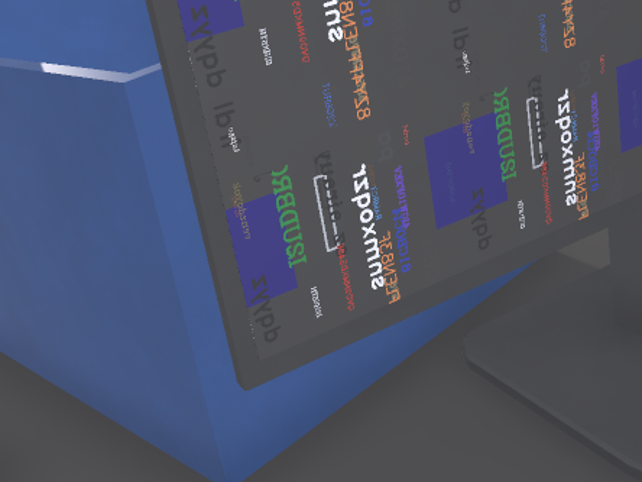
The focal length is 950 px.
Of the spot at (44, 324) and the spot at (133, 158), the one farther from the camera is the spot at (44, 324).
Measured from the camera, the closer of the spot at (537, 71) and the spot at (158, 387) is the spot at (537, 71).
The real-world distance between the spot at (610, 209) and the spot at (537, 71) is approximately 9.2 cm.
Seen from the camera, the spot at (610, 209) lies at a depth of 47.7 cm.
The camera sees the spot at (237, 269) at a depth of 38.3 cm.
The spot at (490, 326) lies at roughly 57.5 cm from the camera.
